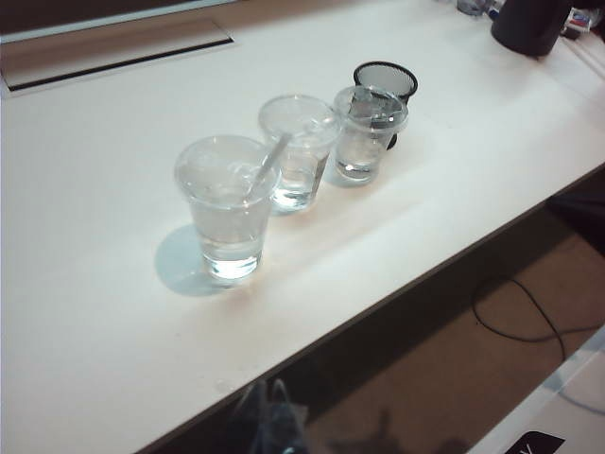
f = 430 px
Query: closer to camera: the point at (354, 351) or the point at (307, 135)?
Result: The point at (307, 135)
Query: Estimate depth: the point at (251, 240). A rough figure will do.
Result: ~44 cm
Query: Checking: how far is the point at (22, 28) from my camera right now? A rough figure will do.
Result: ~72 cm
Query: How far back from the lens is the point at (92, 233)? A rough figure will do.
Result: ~51 cm
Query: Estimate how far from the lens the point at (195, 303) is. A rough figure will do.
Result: ~47 cm
